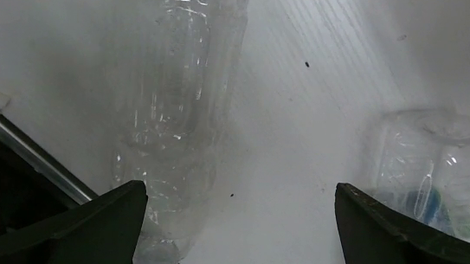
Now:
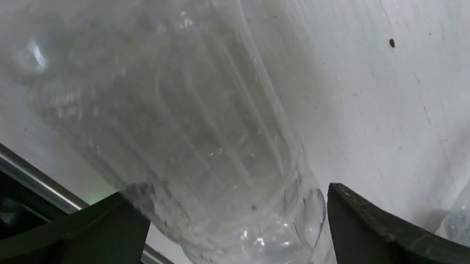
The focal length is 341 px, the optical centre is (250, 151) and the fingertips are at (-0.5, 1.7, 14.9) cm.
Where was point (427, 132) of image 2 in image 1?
[344, 124]
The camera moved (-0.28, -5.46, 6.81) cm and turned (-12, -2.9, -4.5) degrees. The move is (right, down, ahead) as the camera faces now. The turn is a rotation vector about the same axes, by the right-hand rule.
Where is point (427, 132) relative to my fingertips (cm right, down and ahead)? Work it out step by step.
Same point in image 1: (344, 124)
Lens distortion: small
Corrected for the turn = (344, 124) rotated by (12, 2.9, 4.5) degrees = (372, 58)
Disparity in y = 58 − 132 = -74 px
Pixels from centre = 58 − 151 = -93 px
Depth = (focal length × move down − pixels from centre × move ahead) ÷ disparity = (341 × (-5.46) − (-93) × 6.81) ÷ (-74) = (-1861.86 − (-633.33)) ÷ (-74) = -1228.53 ÷ (-74) = 16.6 cm
Right of the camera = (x − centre x) × depth ÷ focal length = (427 − 250) × 16.6 ÷ 341 = 8.6 cm
Down from the camera = (y − centre y) × depth ÷ focal length = (132 − 151) × 16.6 ÷ 341 = -0.9 cm
From the fingertips = (right, down, depth) − fingertips = (8.6, -0.9, 16.6) − (-0.5, 1.7, 14.9) = (9.1, -2.6, 1.7) cm
Between the fingers? no
